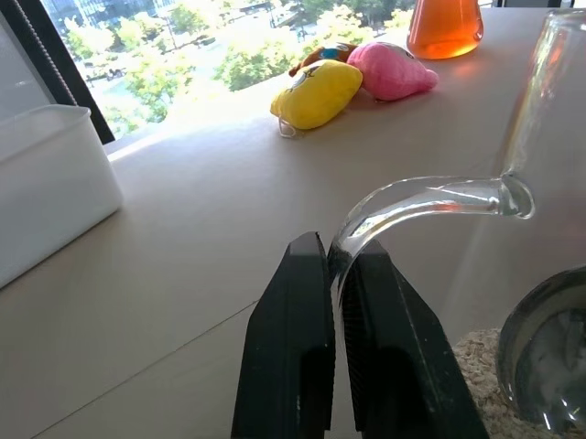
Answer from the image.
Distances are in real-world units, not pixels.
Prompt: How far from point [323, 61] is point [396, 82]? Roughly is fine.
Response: 0.09 m

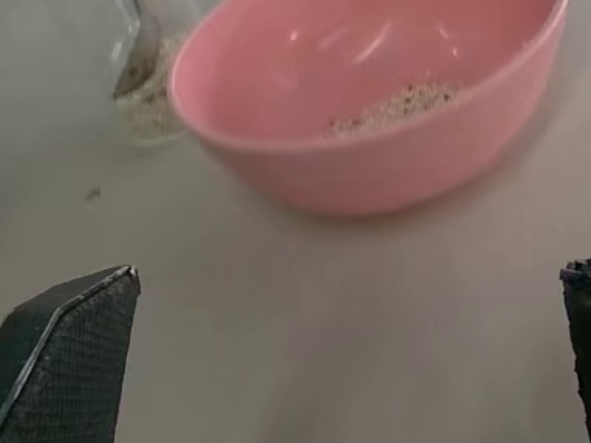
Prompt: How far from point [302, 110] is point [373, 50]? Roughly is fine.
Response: 0.04 m

